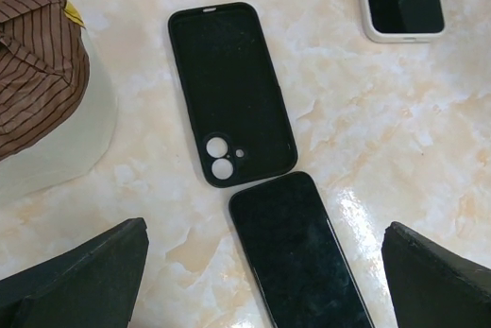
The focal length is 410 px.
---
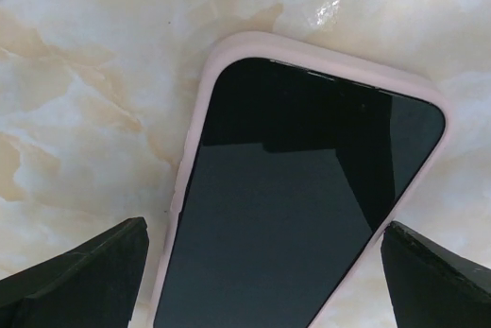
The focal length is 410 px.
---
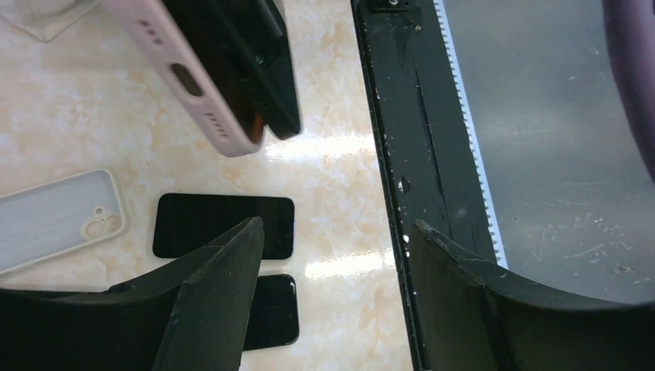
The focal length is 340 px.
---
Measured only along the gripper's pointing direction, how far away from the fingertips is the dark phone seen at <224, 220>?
about 0.123 m
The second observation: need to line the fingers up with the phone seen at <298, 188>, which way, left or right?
right
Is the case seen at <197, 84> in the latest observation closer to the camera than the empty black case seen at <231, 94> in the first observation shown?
yes
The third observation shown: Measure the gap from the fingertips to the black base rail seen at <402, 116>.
about 0.322 m
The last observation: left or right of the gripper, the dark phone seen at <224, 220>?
left
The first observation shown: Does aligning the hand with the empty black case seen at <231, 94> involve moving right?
no
